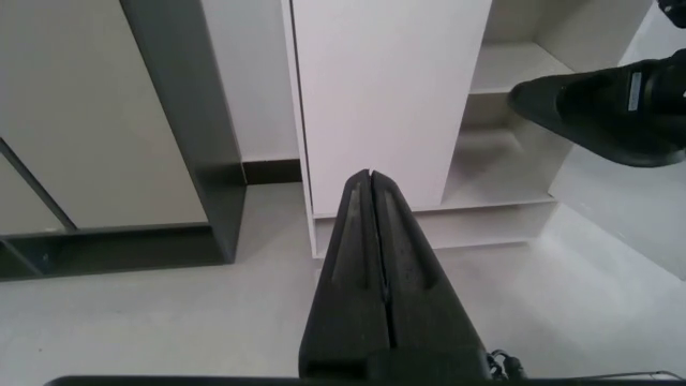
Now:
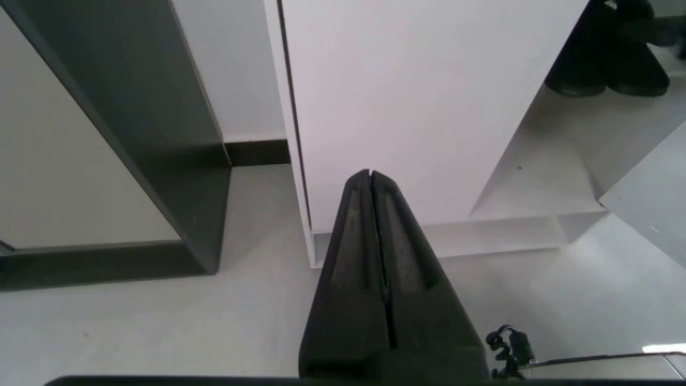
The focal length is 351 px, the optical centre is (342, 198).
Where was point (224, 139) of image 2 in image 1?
[242, 159]
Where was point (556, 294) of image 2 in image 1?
[527, 280]
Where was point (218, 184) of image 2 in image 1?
[236, 194]
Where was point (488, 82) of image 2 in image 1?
[435, 84]
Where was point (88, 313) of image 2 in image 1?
[122, 296]
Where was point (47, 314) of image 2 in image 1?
[88, 297]
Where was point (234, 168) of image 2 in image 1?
[249, 186]
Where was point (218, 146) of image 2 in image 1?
[237, 165]
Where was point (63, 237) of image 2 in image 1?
[116, 219]
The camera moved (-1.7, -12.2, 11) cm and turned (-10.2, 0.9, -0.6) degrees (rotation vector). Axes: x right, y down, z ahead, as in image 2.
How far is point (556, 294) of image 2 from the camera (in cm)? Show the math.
In image 1: (527, 280)
Lens distortion: small
Without the rotation = (527, 280) rotated by (10.2, -0.9, 0.6) degrees = (515, 218)
Parallax in y = 218 - 294 = -76 px
Pixels from centre = 218 - 198 = 20 px
Depth = (focal length · move down - pixels from centre · move ahead) / parallax = (351 · (-12.2) - 20 · 11) / (-76) = (-4282.2 - 220) / (-76) = -4502.2 / (-76) = 59.2 cm
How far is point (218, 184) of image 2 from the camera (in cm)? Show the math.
In image 1: (236, 194)
Lens distortion: small
Without the rotation = (236, 194) rotated by (10.2, -0.9, 0.6) degrees = (228, 129)
Parallax in y = 129 - 184 = -55 px
Pixels from centre = 129 - 198 = -69 px
Depth = (focal length · move down - pixels from centre · move ahead) / parallax = (351 · (-12.2) - (-69) · 11) / (-55) = (-4282.2 - (-759)) / (-55) = -3523.2 / (-55) = 64.1 cm
